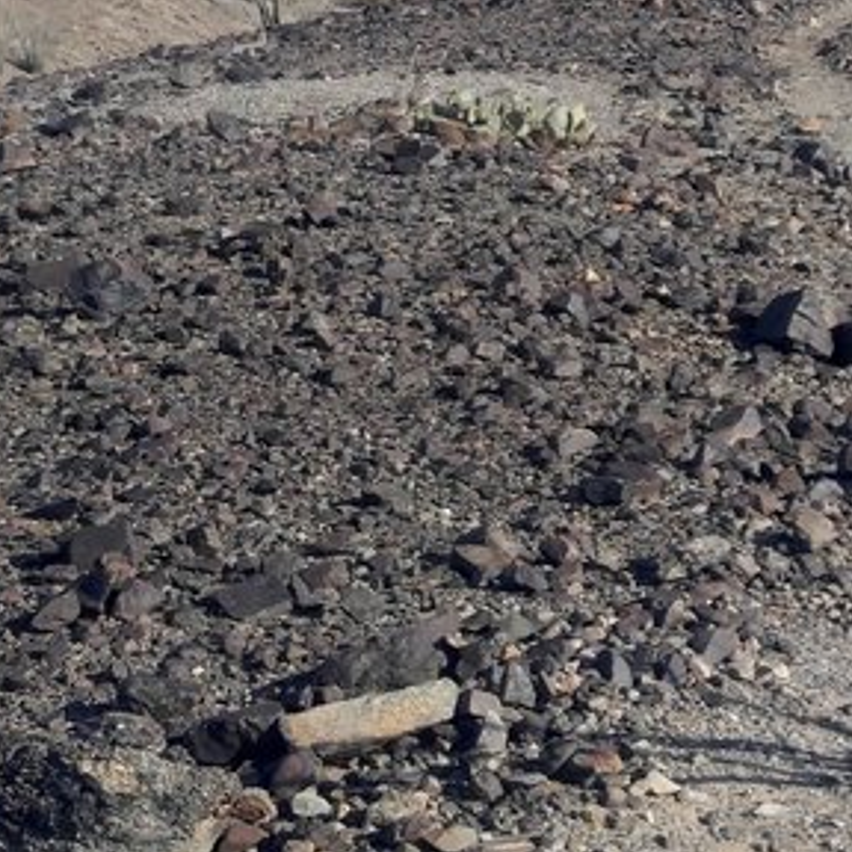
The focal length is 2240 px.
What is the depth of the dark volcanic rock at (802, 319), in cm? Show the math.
Edge pixels: (756, 322), (838, 322)
Physical size ≈ 29.3 cm
Size in the image = 838 - 756 = 82 px
Distance = focal length * physical size / size in the image = 2240 * 29.3 / 82 = 800.4 cm
